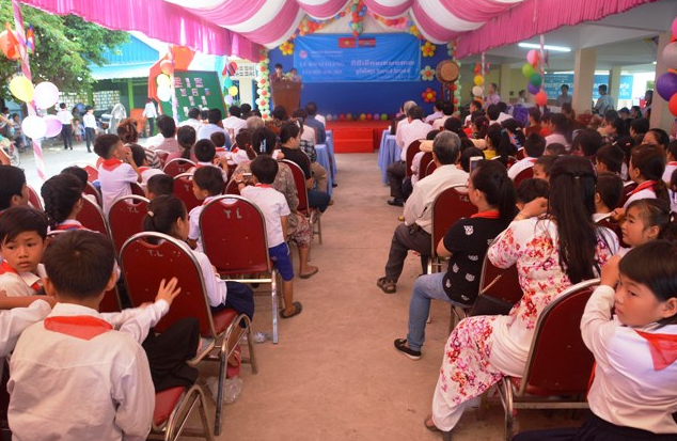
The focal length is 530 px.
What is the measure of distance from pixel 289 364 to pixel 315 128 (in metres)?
5.05

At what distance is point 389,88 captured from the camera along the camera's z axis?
46.5 ft

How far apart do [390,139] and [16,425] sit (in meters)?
6.51

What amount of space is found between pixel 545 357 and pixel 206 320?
1.25 metres

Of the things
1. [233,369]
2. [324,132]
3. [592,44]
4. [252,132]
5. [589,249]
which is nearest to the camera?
[589,249]

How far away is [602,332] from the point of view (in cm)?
135

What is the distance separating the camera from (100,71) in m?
17.7

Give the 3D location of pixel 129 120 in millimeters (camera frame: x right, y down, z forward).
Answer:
(-2013, -968, 5078)

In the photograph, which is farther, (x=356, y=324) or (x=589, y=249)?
(x=356, y=324)

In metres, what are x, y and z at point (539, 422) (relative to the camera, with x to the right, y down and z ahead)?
(0.87, 0.87, 2.26)

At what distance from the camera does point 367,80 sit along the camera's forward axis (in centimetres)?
1409

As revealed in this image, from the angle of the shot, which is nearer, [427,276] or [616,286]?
[616,286]

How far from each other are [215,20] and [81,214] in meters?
6.28

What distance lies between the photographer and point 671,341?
1256 millimetres

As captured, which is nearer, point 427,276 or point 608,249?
point 608,249

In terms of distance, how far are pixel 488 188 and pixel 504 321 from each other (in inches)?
25.4

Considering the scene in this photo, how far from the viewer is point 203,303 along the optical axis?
2045 mm

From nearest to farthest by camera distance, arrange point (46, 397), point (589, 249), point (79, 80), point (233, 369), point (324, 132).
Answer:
1. point (46, 397)
2. point (589, 249)
3. point (233, 369)
4. point (324, 132)
5. point (79, 80)

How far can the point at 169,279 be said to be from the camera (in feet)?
6.63

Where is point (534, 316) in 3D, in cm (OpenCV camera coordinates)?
(68, 33, 182)

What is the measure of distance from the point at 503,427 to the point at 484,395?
17 centimetres

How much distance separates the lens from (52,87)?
548 centimetres

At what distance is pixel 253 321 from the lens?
3355 mm
